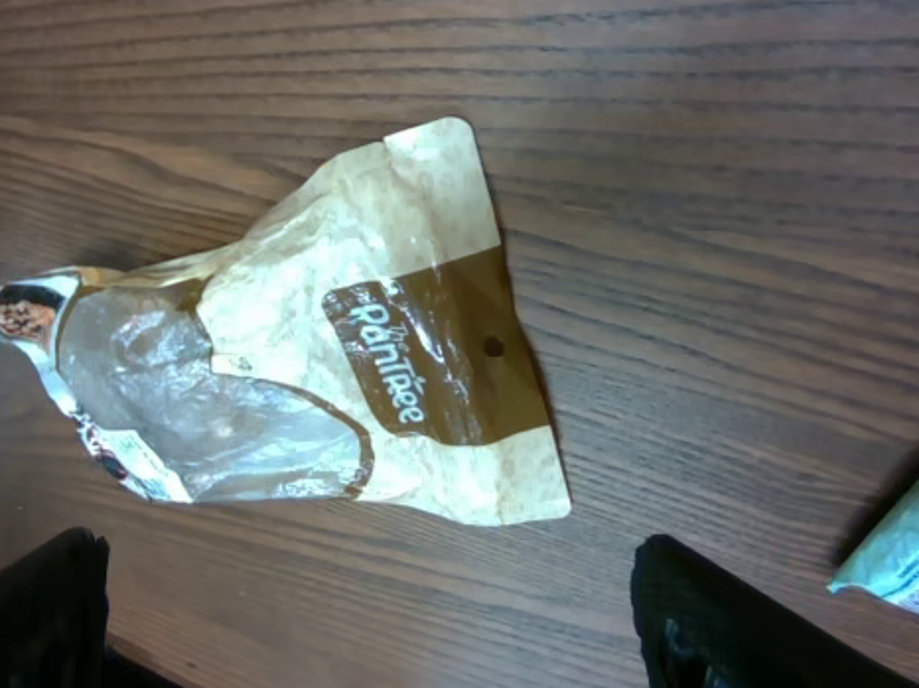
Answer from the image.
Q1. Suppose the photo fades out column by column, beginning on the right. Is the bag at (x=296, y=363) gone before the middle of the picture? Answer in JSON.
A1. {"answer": "no"}

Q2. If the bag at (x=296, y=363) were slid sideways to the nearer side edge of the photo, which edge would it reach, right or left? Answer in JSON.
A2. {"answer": "left"}

